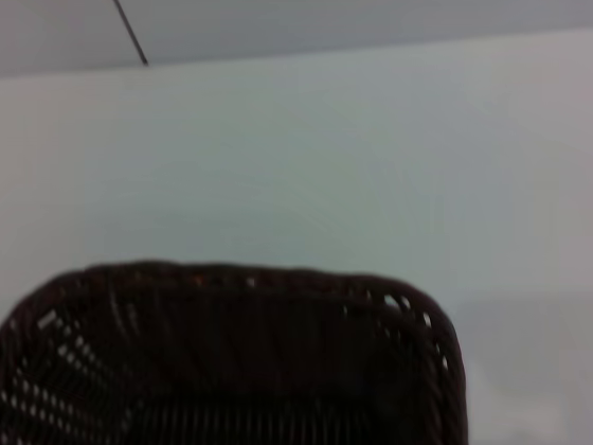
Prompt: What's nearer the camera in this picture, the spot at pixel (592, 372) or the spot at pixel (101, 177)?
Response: the spot at pixel (592, 372)

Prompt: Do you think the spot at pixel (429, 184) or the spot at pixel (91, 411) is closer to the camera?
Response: the spot at pixel (91, 411)

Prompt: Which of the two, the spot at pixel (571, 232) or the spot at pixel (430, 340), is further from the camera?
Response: the spot at pixel (571, 232)

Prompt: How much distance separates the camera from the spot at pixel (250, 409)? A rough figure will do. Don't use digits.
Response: thirty-six centimetres

